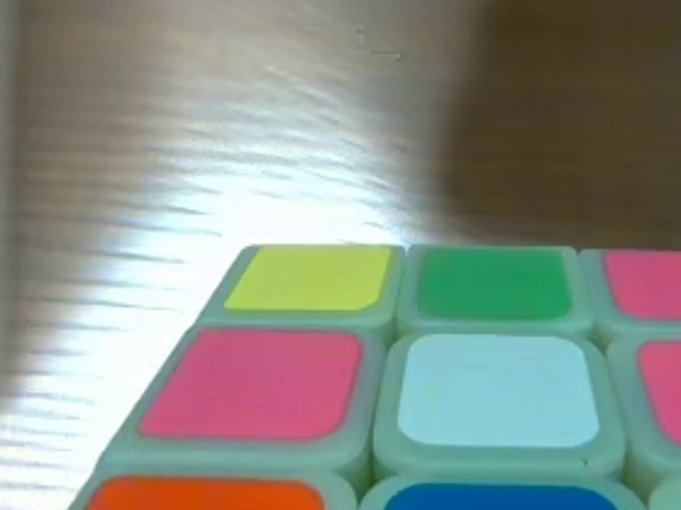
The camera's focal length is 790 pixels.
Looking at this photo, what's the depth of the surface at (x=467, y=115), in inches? Close to 5.6 inches.
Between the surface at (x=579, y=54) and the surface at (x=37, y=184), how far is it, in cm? About 10.5 centimeters apart.
